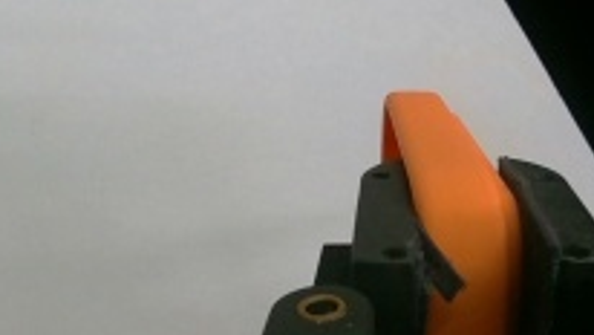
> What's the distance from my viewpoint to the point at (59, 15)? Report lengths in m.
0.284 m
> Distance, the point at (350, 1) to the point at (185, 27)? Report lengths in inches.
5.1 in
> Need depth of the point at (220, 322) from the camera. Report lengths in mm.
245 mm
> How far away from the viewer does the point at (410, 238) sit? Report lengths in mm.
83 mm
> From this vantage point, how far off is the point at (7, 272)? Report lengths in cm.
21.8 cm
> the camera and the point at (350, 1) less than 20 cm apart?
No
